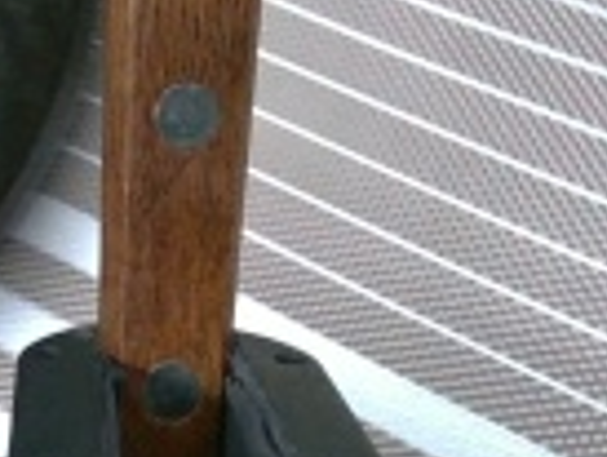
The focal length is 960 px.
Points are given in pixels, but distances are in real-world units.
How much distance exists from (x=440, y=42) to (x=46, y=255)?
0.317 ft

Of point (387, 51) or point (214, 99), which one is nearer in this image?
point (214, 99)

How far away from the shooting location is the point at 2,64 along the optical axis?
199 mm

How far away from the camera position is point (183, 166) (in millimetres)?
86

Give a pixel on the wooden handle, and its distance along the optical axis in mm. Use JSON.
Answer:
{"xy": [188, 90], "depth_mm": 84}

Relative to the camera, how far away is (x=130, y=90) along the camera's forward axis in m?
0.083

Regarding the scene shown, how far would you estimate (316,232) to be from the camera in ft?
0.680

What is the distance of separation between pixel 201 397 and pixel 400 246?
12.0 centimetres

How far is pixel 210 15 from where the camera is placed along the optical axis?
0.083 m

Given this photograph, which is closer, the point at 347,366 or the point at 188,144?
the point at 188,144

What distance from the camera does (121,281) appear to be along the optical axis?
88 millimetres

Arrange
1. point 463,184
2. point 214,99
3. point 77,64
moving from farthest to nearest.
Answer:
point 463,184
point 77,64
point 214,99

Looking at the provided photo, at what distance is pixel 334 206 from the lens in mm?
210

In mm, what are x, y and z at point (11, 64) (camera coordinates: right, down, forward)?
(-61, -35, 198)

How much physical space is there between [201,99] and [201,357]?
0.078 ft

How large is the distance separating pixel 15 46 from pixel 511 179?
0.106 meters

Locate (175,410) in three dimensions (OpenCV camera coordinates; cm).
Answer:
(-1.2, 1.7, 9.1)

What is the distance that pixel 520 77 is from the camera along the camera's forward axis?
0.223 m
